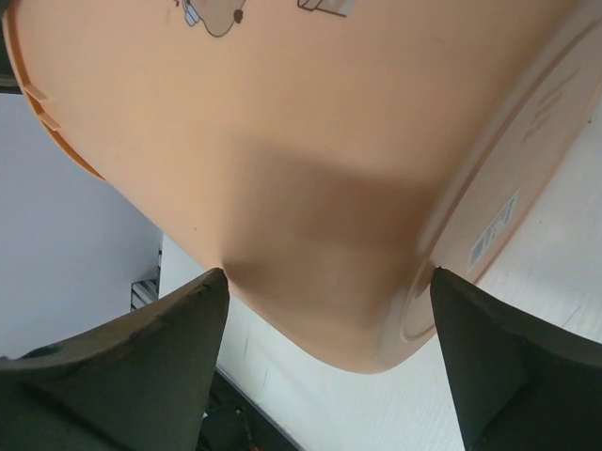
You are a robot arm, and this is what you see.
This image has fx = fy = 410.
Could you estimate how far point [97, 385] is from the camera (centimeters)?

7.0 cm

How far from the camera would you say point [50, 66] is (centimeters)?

18.4 cm

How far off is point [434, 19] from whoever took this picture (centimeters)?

10.2 cm

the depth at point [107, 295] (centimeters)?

69.1 cm

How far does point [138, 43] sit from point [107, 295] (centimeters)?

63.2 cm

